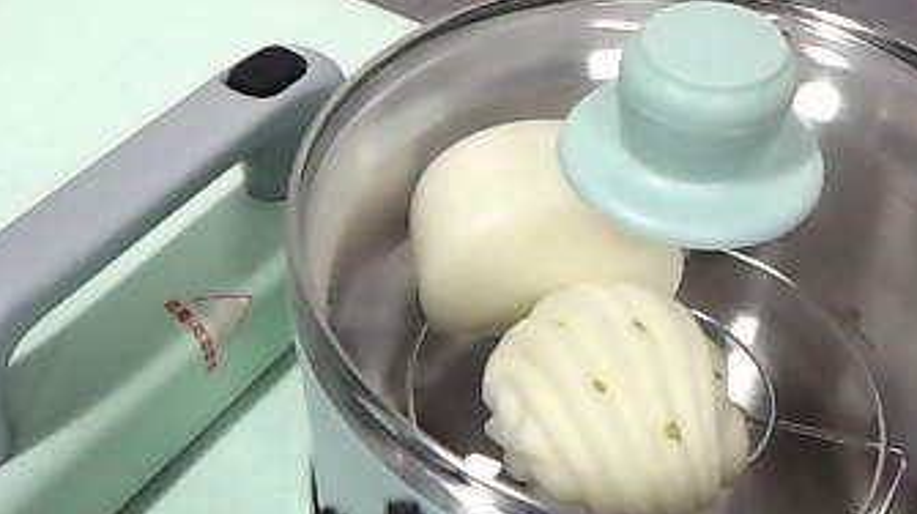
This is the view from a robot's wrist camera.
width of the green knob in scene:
4.0 centimetres
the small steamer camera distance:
24.8 centimetres
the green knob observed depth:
21.4 centimetres
